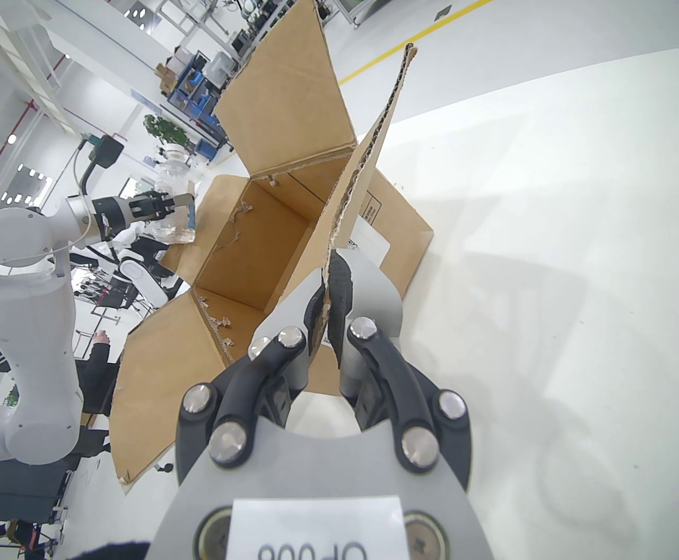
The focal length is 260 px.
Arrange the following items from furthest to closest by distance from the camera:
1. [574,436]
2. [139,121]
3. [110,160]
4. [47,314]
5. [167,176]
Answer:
[139,121] → [167,176] → [110,160] → [47,314] → [574,436]

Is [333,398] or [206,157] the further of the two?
[206,157]

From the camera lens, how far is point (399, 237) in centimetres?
27.2

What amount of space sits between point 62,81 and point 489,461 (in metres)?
9.34

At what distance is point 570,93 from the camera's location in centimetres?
25.5

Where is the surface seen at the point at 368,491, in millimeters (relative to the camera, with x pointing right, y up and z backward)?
(9, -45, -51)

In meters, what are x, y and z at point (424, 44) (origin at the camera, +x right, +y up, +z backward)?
(0.696, 1.624, -1.674)

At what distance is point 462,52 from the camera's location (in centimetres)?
135.4

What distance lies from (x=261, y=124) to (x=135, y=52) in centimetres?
761.8

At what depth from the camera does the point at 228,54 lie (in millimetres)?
4747

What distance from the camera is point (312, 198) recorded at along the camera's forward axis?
1.351ft

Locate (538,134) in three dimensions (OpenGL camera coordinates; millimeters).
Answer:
(244, 160, -269)

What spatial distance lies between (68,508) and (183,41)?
8.87m

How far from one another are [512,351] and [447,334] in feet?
0.20

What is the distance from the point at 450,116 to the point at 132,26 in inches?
311.39

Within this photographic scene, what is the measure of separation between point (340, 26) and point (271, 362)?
481.8 centimetres

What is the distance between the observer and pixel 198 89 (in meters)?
5.17

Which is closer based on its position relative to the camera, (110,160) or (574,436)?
(574,436)

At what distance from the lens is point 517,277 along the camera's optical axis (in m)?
0.24

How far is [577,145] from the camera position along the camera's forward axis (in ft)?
0.77

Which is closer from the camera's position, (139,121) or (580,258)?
(580,258)

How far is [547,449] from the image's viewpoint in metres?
0.17

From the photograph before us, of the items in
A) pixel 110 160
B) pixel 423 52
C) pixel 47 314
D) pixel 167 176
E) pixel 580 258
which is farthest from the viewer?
pixel 423 52
